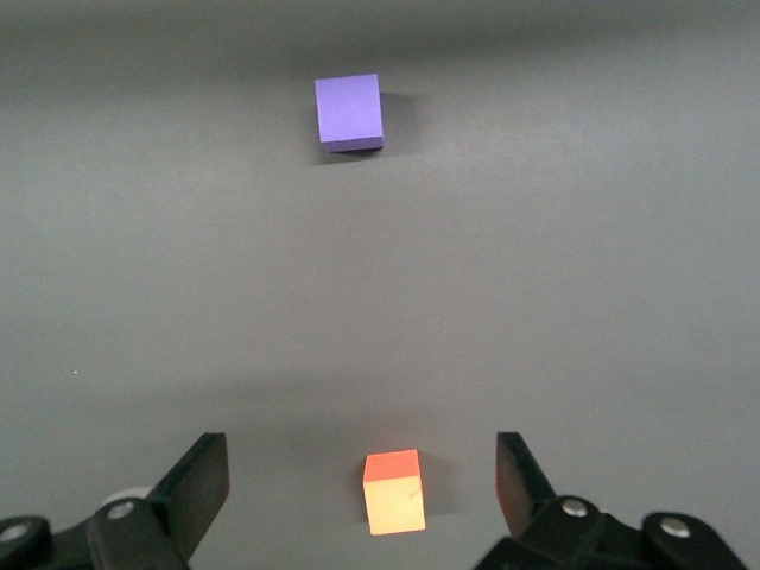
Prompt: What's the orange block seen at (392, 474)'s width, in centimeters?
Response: It measures about 6.3 cm.

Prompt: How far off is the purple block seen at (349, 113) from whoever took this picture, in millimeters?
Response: It's about 453 mm away.

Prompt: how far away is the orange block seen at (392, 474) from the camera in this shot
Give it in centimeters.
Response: I'd estimate 50.3 cm.

